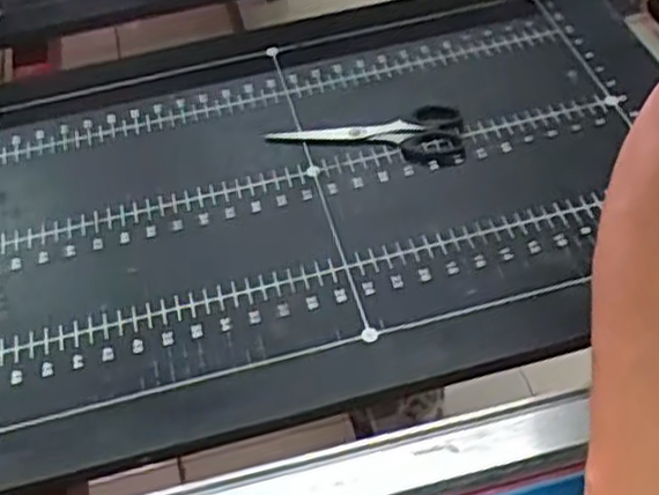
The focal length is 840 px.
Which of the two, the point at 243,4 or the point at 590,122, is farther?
the point at 243,4

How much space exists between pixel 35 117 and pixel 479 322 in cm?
42.8

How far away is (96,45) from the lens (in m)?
0.885

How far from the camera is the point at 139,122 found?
0.714m

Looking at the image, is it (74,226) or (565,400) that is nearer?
(565,400)

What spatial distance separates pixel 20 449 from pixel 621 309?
0.366 meters

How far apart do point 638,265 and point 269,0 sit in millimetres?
593

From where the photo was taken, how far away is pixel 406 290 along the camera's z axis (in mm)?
577

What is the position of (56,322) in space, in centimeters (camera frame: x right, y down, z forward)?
(-18.9, 5.2, 58.3)

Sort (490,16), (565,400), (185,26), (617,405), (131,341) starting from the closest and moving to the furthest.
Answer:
1. (617,405)
2. (565,400)
3. (131,341)
4. (490,16)
5. (185,26)

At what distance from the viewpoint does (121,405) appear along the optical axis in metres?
0.539

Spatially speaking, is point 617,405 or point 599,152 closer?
point 617,405

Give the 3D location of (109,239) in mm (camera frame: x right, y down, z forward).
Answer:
(-166, -6, 632)

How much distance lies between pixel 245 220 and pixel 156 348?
0.416 feet

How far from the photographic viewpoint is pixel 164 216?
640mm

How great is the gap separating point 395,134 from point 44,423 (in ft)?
1.107

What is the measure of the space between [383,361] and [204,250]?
16.1 cm

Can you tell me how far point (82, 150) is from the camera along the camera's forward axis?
2.296 ft

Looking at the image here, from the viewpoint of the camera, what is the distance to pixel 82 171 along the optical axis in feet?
2.229

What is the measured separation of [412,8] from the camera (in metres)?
0.788

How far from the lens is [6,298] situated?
0.601 metres

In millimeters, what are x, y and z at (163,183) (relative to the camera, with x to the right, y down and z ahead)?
(-130, -50, 658)

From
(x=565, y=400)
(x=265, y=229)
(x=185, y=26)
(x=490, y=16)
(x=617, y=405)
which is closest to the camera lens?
(x=617, y=405)
